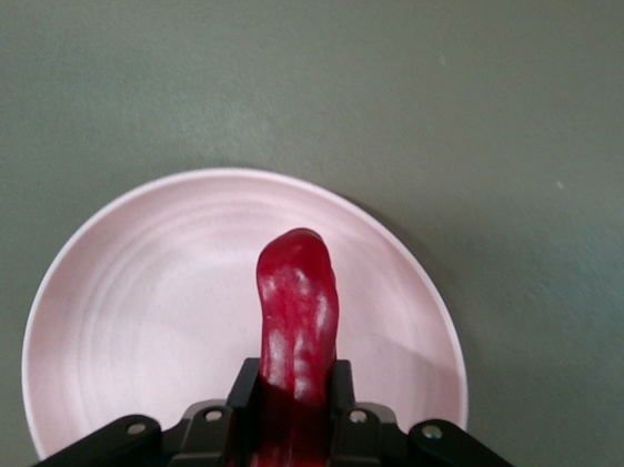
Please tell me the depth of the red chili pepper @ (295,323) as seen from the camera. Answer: 0.128 metres
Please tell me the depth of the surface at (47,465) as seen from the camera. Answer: 0.098 metres
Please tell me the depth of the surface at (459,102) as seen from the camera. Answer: 0.188 metres
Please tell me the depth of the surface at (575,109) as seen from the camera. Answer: 0.182 metres
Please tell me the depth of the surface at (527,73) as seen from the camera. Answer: 0.183 metres
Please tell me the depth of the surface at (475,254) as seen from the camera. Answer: 0.193 metres
